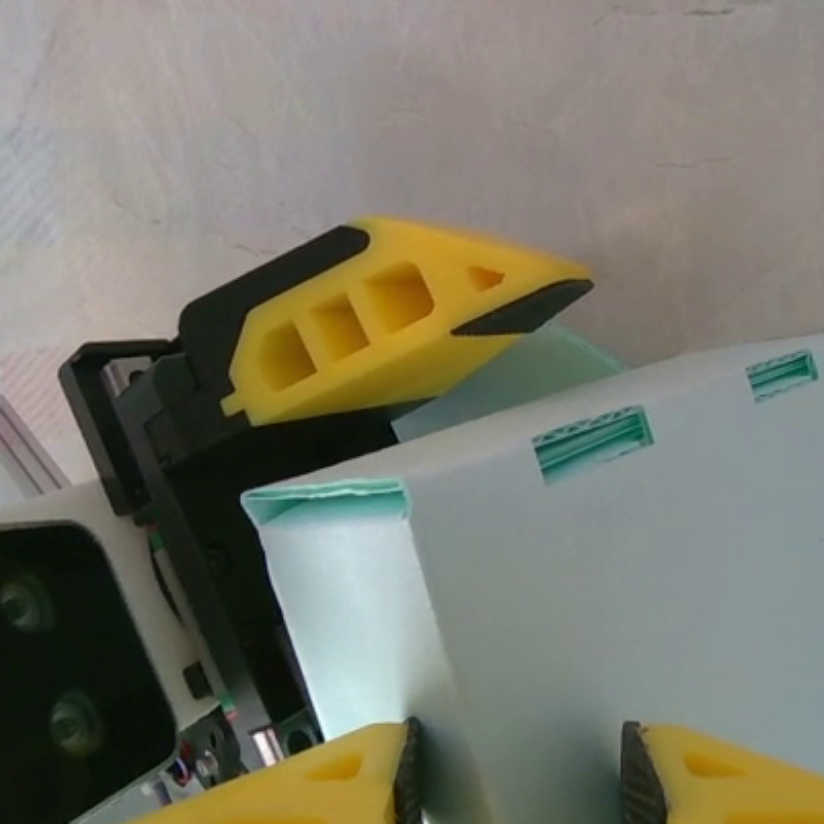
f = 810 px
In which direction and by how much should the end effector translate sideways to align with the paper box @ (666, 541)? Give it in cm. right: 1.9
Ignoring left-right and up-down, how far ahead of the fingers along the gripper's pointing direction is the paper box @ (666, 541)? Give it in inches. 0.9
